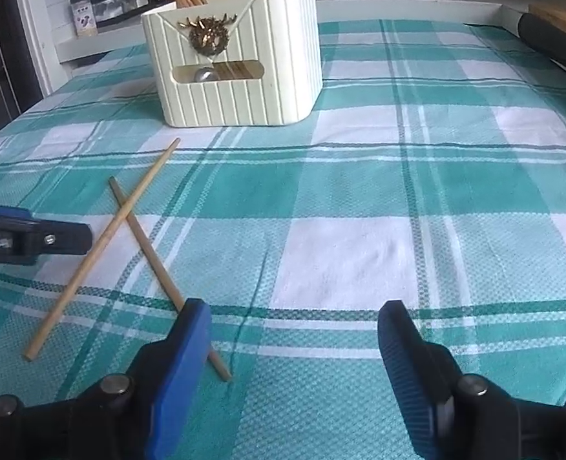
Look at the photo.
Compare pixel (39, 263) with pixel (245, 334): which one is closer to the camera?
Pixel (245, 334).

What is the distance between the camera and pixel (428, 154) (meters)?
0.302m.

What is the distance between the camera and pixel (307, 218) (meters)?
0.260m.

